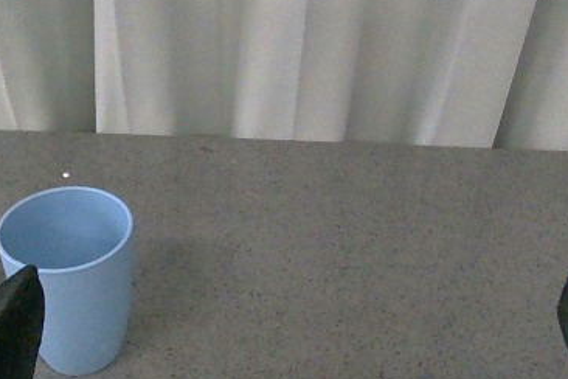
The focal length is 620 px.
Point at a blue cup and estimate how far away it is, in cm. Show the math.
Location: (72, 232)
Edge pixels: (51, 190), (106, 366)
Span in the image = sqrt((106 - 51)^2 + (366 - 190)^2) = 184 px
Real span ≈ 12.0 cm
Distance from the camera = focal length * real span / span in the image = 620 * 12.0 / 184 = 40.4 cm
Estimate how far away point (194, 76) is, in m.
0.67
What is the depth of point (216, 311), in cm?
45.7
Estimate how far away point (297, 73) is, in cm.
63.2
